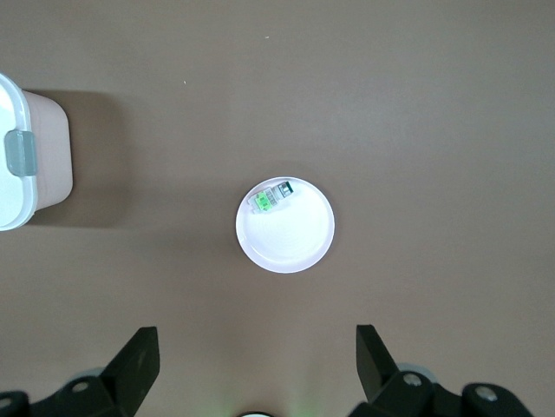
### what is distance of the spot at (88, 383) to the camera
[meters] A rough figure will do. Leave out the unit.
0.11

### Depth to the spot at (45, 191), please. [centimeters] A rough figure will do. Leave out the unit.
55

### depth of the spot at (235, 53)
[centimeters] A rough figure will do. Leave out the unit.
59

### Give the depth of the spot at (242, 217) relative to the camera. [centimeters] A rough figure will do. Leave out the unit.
64

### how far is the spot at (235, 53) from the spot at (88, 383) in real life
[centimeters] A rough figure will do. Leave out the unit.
59

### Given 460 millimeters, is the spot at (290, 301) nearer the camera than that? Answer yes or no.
No.

